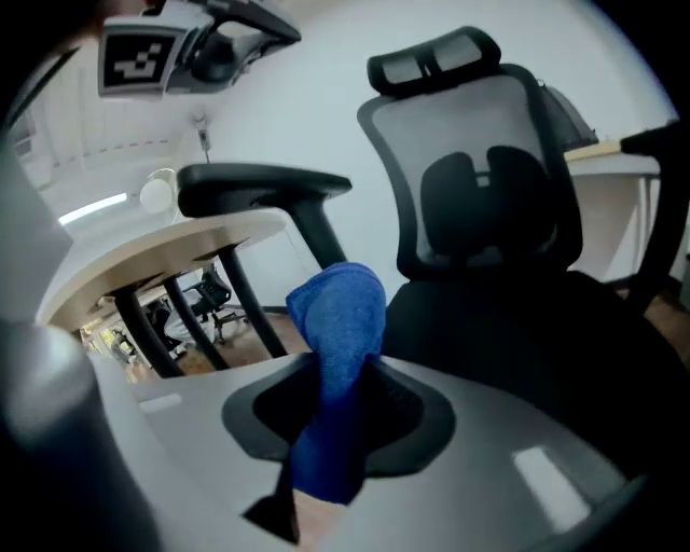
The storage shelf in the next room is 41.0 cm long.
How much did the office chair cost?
I can't tell the chair's price from this picture.
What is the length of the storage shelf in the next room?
The storage shelf in the next room is 41.0 cm long.
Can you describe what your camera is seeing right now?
I see a blue fabric item between dark gripper fingers, with a black mesh office chair, a light wooden tabletop and white walls behind it.
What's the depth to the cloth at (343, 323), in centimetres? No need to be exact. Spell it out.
Ten centimetres.
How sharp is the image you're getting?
Somewhat soft, with fisheye distortion and dark corners.
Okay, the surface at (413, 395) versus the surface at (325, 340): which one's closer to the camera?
The surface at (413, 395).
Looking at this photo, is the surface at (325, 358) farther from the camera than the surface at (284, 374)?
Yes.
